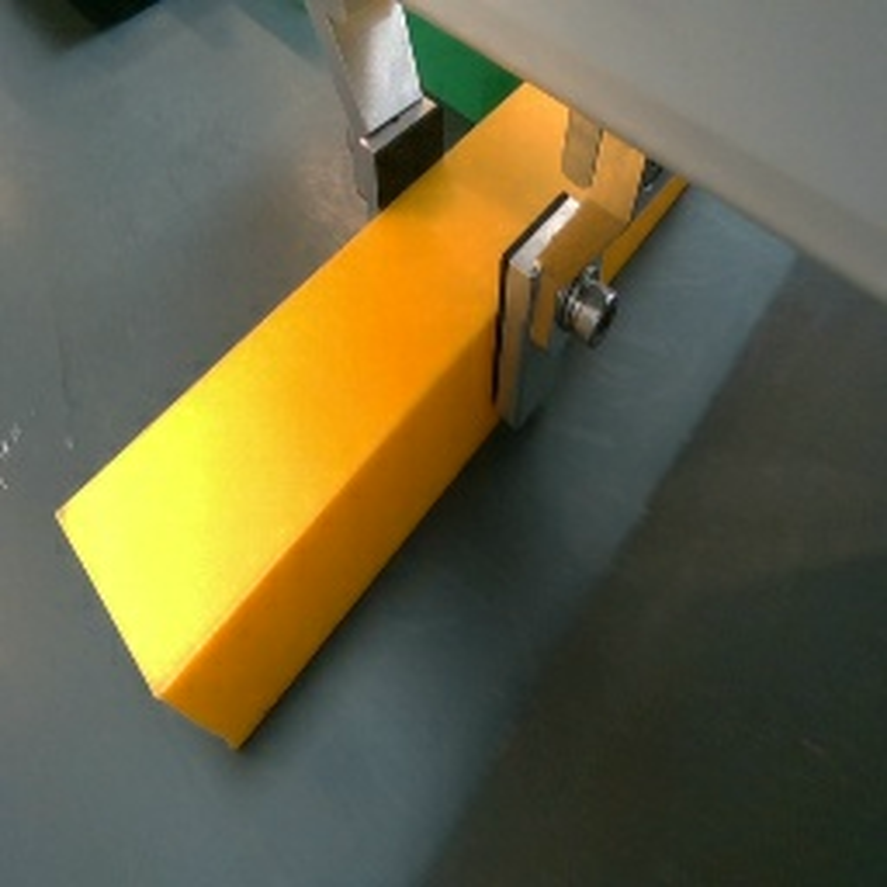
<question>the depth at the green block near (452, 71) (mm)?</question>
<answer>201</answer>
